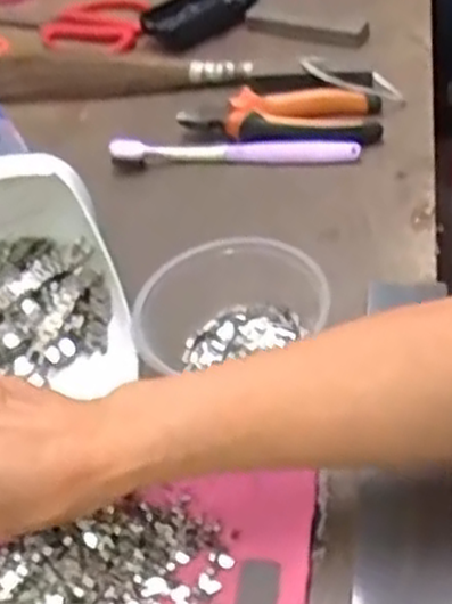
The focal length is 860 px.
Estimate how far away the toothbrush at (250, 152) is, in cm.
64.1
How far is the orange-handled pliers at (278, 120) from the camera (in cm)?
65.7
